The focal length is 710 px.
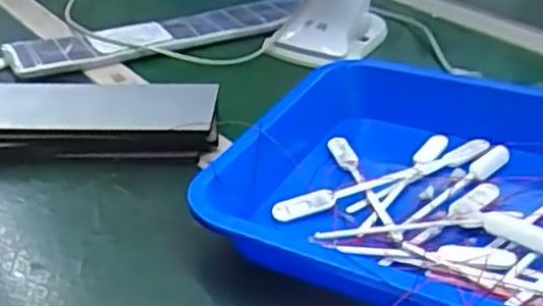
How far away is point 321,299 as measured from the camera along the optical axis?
1.385 ft

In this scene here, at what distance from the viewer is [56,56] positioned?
69.6cm

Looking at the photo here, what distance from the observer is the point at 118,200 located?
0.513 metres

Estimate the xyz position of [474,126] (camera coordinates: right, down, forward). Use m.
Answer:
(0.159, -0.020, 0.565)

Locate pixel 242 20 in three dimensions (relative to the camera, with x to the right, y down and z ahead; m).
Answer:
(-0.032, -0.149, 0.800)

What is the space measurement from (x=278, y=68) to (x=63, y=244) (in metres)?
0.331

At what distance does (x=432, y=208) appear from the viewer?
19.07 inches

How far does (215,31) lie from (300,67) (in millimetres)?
117

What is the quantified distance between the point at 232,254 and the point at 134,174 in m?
0.124

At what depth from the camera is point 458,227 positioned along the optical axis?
1.534ft

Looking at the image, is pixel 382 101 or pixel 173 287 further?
pixel 382 101

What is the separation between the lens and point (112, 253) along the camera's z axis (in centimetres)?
46.2

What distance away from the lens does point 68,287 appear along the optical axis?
17.35 inches

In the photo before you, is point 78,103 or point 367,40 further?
point 367,40

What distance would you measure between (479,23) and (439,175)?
0.351 meters

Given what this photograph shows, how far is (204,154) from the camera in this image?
559 millimetres

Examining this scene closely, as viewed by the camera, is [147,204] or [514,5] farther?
[514,5]

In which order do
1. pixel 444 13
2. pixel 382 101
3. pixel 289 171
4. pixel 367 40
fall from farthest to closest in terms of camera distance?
pixel 444 13 → pixel 367 40 → pixel 382 101 → pixel 289 171

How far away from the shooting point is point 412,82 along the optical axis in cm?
59.8

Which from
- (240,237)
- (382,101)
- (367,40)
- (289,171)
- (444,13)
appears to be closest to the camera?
(240,237)

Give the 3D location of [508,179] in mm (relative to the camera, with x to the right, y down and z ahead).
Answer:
(173, 19, 527)

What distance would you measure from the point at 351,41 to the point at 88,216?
0.358m

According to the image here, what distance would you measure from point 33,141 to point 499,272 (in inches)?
14.13
